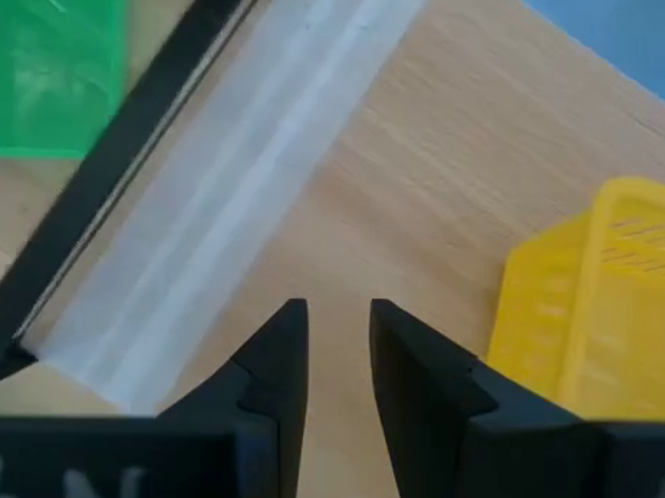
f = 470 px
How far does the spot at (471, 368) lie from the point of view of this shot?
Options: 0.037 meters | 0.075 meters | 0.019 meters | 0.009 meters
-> 0.075 meters
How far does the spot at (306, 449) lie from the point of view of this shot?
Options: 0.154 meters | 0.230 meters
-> 0.154 meters
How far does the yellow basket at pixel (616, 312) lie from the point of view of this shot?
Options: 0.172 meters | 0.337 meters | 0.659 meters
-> 0.172 meters
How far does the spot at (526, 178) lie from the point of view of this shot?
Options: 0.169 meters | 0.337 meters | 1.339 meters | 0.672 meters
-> 0.169 meters
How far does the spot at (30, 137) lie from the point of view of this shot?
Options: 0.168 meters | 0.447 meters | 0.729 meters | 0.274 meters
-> 0.274 meters
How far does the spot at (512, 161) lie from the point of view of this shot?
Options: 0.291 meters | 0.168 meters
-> 0.168 meters
